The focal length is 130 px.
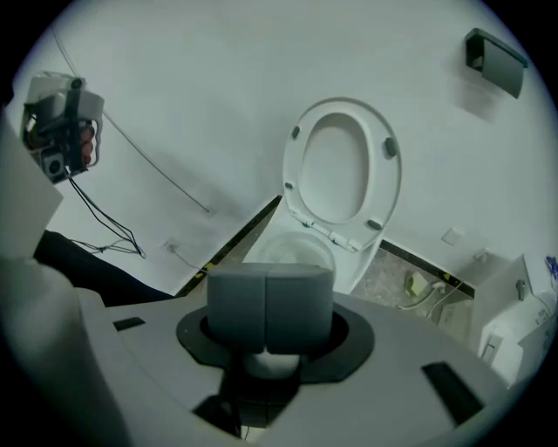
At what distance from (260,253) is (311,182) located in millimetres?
347

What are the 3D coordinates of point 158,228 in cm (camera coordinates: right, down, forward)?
(-68.4, 3.9, 58.8)

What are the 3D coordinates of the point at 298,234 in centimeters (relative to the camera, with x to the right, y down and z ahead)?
(8.3, 5.5, 55.5)

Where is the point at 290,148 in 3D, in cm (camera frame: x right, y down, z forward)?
(3.8, -24.0, 40.2)

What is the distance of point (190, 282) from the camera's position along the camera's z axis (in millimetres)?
845

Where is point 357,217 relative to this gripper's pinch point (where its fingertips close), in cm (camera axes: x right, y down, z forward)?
(22.3, -6.3, 22.8)

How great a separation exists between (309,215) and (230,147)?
66.6 cm

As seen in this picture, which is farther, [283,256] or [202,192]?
[202,192]

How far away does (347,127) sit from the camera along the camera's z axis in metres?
0.261

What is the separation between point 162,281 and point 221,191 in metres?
0.752

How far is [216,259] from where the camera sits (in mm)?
970

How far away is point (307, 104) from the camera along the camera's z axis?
0.494 m

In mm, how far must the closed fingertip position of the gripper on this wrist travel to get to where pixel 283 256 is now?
512

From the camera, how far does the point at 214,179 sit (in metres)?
0.756

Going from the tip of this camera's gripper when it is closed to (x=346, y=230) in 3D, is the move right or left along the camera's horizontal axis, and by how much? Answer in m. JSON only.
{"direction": "right", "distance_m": 0.221}

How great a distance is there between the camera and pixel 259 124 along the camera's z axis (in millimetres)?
766

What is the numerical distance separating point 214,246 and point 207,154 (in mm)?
644

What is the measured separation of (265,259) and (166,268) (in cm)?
70.5

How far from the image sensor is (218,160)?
0.723m

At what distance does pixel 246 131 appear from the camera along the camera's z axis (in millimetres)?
772

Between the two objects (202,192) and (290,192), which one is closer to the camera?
(290,192)

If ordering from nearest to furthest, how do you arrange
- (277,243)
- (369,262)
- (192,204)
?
(369,262)
(277,243)
(192,204)

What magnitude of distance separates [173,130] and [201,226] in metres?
0.589

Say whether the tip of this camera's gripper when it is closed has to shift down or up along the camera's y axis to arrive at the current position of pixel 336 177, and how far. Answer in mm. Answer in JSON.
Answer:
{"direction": "up", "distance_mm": 184}

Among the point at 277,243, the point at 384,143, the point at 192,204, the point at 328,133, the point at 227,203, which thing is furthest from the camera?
the point at 227,203

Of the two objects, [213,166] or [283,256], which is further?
[213,166]

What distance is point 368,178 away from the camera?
26.6 cm
